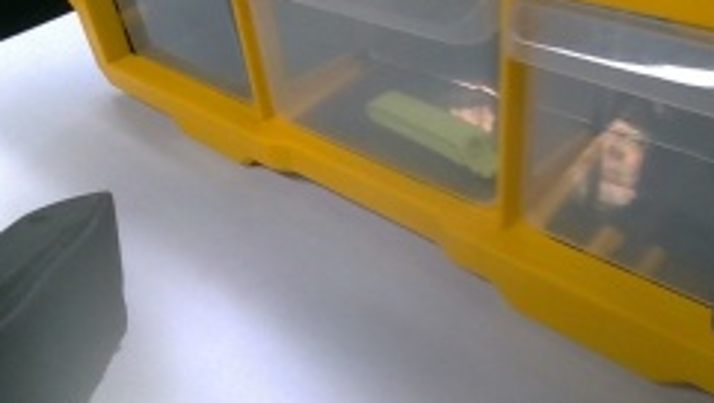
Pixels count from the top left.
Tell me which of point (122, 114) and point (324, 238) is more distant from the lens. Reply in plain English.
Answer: Of the pair point (122, 114) and point (324, 238), the one farther out is point (122, 114).
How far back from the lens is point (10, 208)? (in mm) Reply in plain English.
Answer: Point (10, 208) is at a depth of 293 mm.
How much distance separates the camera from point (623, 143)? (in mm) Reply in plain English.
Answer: Point (623, 143) has a depth from the camera of 173 mm.
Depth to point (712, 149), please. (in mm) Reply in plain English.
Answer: The estimated depth of point (712, 149) from the camera is 155 mm.
